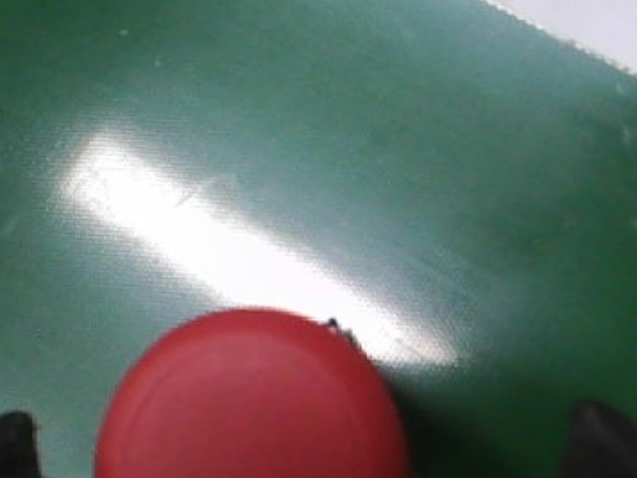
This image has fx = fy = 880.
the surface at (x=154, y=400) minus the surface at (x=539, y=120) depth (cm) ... -6.6
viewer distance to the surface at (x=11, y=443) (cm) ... 10.1
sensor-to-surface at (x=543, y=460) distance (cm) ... 16.9
